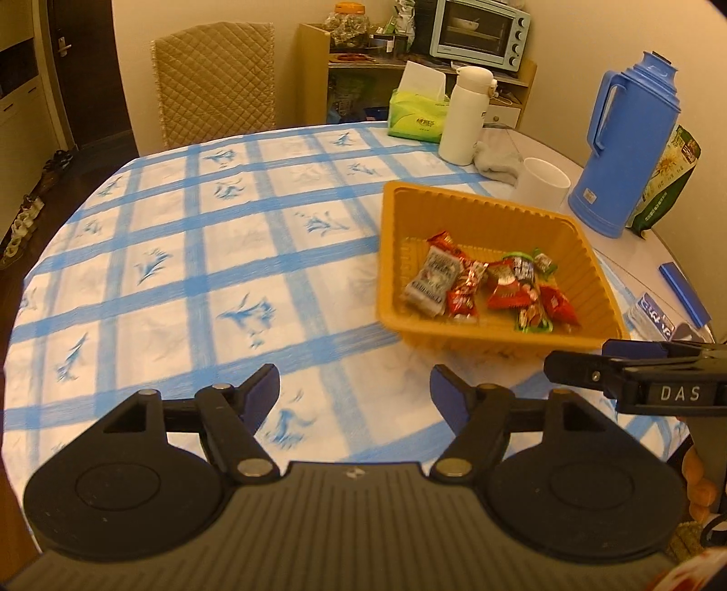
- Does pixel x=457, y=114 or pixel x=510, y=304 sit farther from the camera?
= pixel x=457, y=114
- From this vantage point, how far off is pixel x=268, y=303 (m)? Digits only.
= 0.346
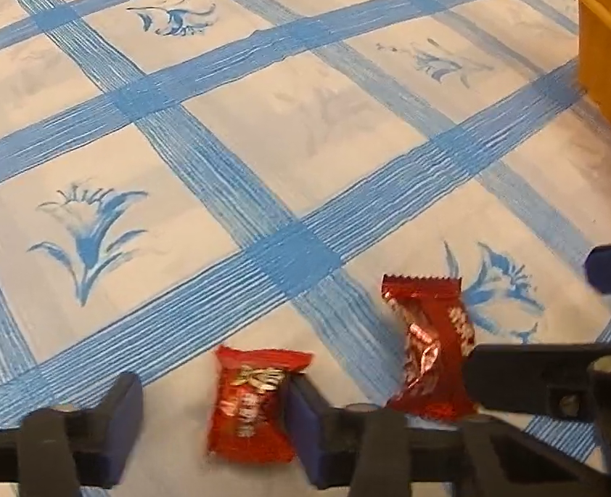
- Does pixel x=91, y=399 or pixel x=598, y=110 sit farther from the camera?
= pixel x=598, y=110
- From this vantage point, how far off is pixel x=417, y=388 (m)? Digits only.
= 0.169
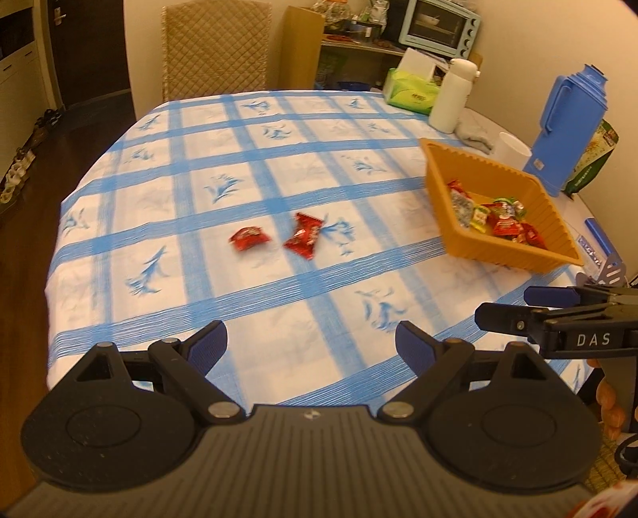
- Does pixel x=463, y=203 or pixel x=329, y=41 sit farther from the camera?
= pixel x=329, y=41
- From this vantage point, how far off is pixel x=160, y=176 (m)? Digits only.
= 0.381
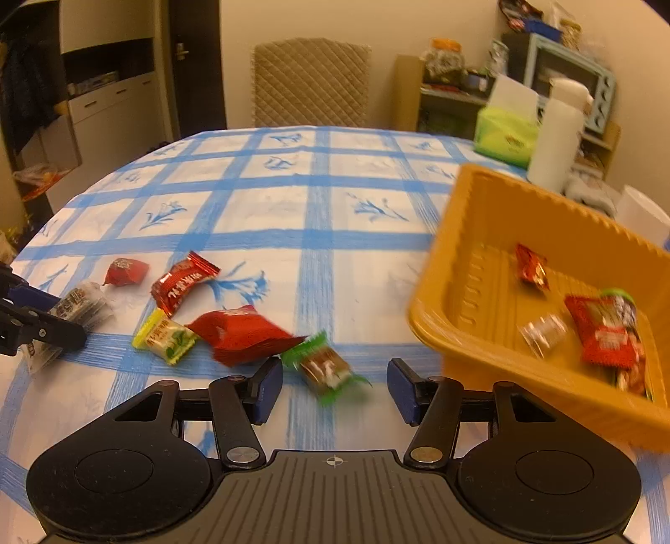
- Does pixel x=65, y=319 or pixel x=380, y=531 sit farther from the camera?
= pixel x=65, y=319
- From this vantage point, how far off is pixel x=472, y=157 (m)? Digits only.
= 0.459
